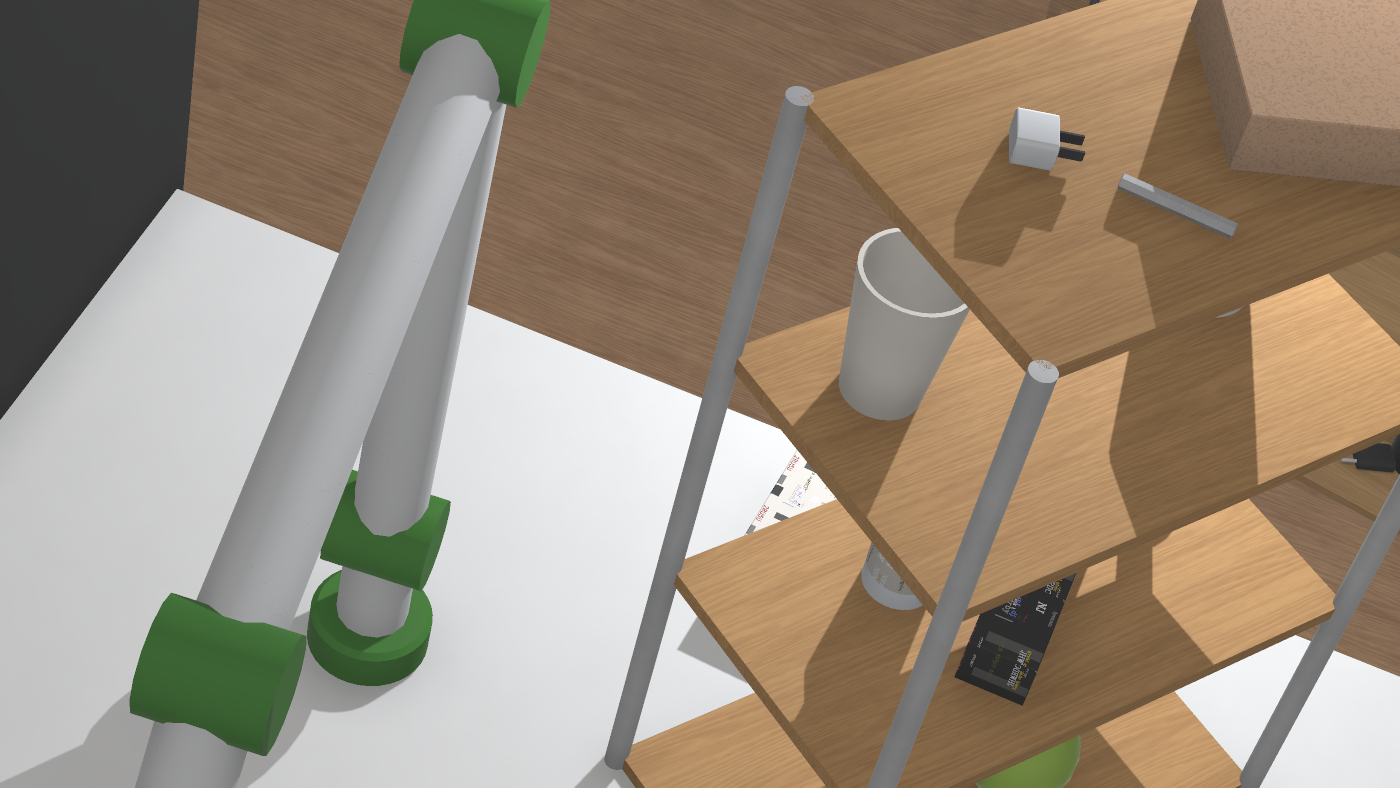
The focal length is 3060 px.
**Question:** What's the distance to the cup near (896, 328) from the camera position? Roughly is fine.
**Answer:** 167cm.

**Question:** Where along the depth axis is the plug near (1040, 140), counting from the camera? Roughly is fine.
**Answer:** 159cm.

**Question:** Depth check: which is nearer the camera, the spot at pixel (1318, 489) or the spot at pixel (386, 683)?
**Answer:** The spot at pixel (386, 683).

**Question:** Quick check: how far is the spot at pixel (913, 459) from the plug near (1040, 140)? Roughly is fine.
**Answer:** 22cm.

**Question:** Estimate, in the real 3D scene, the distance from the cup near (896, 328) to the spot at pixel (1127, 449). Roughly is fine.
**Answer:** 18cm.

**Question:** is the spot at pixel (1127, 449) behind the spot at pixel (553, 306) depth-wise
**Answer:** No.

